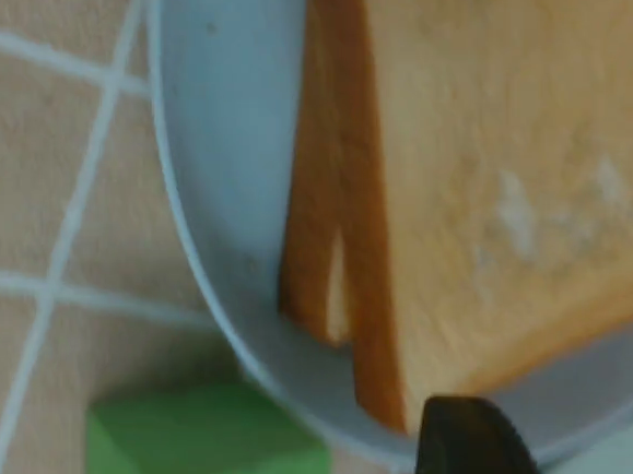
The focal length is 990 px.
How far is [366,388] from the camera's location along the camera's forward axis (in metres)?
0.187

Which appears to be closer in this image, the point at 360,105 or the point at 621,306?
the point at 360,105

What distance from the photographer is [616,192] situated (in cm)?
19.7

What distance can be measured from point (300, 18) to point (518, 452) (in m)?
0.109

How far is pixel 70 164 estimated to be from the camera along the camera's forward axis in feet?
0.573

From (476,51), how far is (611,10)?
0.100ft

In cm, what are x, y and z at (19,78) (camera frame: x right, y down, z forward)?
(-5.1, -2.8, 16.6)

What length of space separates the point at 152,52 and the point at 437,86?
0.048m

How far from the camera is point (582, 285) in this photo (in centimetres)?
19.8

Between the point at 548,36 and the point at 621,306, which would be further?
the point at 621,306

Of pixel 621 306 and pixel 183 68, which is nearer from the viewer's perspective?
pixel 183 68

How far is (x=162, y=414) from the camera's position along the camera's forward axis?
0.616 feet

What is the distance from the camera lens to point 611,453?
0.906 ft

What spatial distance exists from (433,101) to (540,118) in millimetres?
24

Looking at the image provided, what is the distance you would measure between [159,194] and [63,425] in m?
0.048

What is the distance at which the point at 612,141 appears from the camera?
0.634 feet

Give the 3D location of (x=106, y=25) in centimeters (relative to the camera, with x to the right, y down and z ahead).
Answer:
(-3.7, -3.8, 17.2)

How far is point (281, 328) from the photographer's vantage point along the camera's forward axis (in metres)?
0.197

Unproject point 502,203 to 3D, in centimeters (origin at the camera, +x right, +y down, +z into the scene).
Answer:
(3.3, -0.6, 18.3)

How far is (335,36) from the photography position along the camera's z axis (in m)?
0.169
